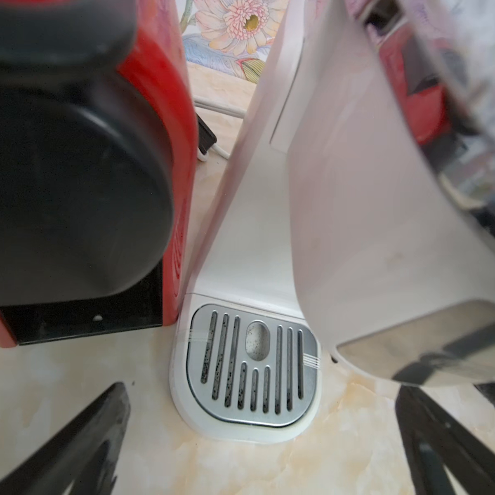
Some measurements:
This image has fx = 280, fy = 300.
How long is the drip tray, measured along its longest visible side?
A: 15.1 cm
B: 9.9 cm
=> B
